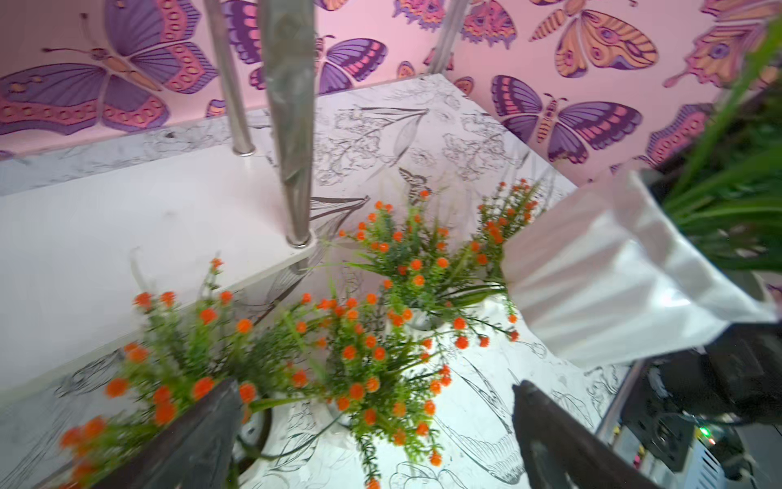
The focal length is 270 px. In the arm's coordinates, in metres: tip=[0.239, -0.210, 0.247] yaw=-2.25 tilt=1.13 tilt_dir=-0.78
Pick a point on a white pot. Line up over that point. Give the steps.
White pot: at (617, 292)
Going straight down, the gripper lands at: (332, 440)
Error right in the image ≈ 0.109 m
Error up in the image ≈ 0.040 m
Image right, in the arm's axes = (cos(yaw), sin(yaw)) = (cos(-2.25), sin(-2.25)) = (-0.628, -0.778)
Image up, in the arm's axes = (-sin(yaw), cos(yaw)) = (0.778, -0.628)
Move = error right · image right + error up · image up = 0.109 · (-0.628, -0.778) + 0.040 · (0.778, -0.628) = (-0.037, -0.110) m
Target = tip + move = (0.239, -0.210) + (-0.037, -0.110) = (0.202, -0.320) m
Length of the move = √((-0.037)² + (-0.110)²) = 0.116 m
Lined up to begin with (within 0.02 m)? 0.116 ≥ 0.02, so no
